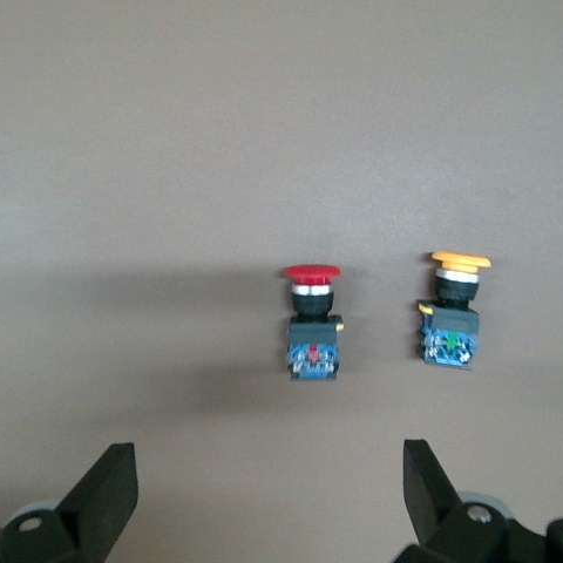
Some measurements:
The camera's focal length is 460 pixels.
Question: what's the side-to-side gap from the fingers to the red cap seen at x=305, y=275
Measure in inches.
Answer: For the red cap seen at x=305, y=275: 0.6 in to the right.

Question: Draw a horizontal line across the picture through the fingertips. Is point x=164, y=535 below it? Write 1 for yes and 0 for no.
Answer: 1.

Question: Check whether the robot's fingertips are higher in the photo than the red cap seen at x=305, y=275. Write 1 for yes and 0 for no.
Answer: 0.

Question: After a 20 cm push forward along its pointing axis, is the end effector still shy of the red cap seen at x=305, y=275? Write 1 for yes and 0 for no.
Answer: 0

